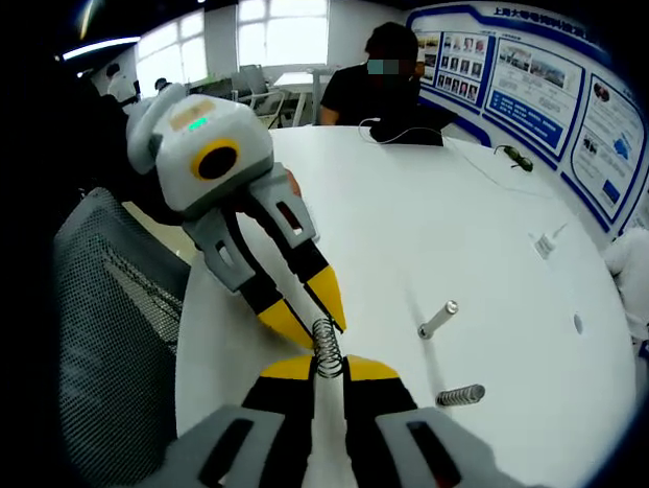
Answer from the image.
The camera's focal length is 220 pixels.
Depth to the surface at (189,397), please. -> 0.138 meters
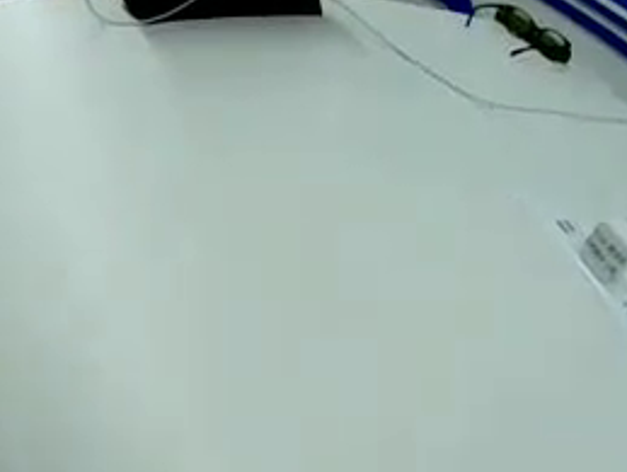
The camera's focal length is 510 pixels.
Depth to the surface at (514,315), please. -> 0.275 meters
